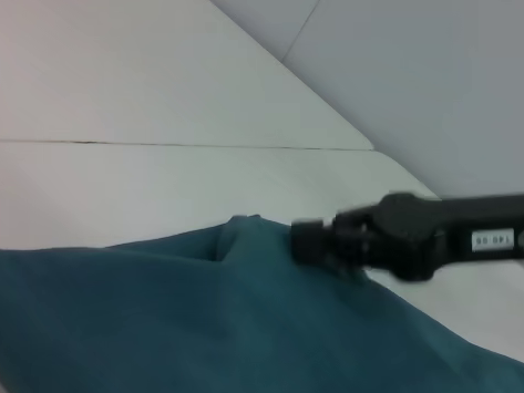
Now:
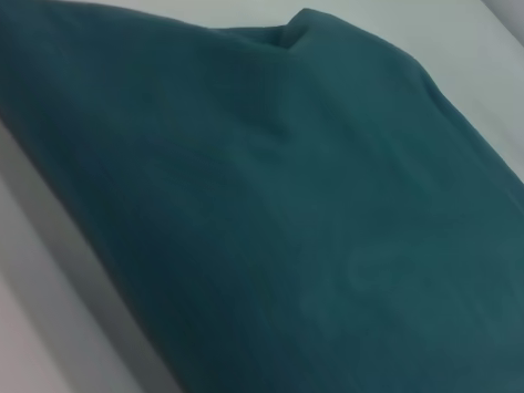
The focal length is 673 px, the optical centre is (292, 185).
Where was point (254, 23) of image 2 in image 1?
[195, 224]
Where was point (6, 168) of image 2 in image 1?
out of view
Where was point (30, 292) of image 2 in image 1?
out of view
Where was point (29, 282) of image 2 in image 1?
out of view
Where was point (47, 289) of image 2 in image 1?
out of view
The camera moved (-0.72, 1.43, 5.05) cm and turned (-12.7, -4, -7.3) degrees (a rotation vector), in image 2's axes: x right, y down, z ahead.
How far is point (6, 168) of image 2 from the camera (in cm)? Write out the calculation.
Match in image 1: out of view, so can't triangulate
Estimated depth ≈ 21.5 cm
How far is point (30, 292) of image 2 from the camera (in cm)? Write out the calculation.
Match in image 1: out of view, so can't triangulate
Estimated depth ≈ 19.3 cm
